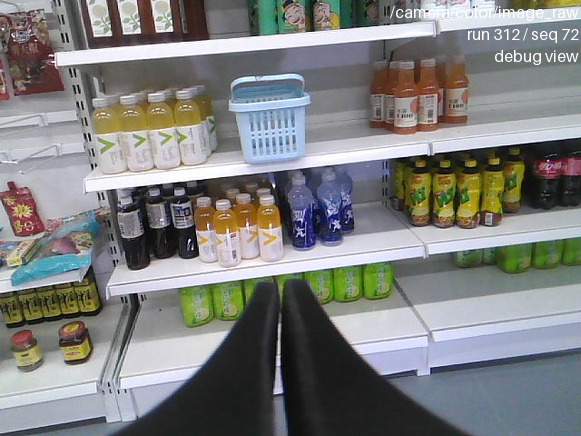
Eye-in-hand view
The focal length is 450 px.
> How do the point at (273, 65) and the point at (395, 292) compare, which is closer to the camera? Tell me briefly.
The point at (273, 65), I think.
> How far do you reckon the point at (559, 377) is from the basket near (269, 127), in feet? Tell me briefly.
3.8ft or so.
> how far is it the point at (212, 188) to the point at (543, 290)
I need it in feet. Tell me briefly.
Just about 3.7ft.
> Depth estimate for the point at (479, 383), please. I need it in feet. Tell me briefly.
Somewhere near 4.4ft.
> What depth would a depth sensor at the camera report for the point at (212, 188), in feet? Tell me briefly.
The depth is 4.3ft.
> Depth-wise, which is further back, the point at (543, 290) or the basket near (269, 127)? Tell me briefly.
That would be the point at (543, 290).
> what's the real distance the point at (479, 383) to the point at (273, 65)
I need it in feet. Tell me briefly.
Looks like 3.7ft.
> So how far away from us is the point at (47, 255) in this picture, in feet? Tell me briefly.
Roughly 4.0ft.
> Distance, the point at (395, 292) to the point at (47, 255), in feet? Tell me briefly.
They're about 3.6ft apart.
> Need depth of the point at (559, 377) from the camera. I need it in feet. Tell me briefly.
The depth is 4.4ft.
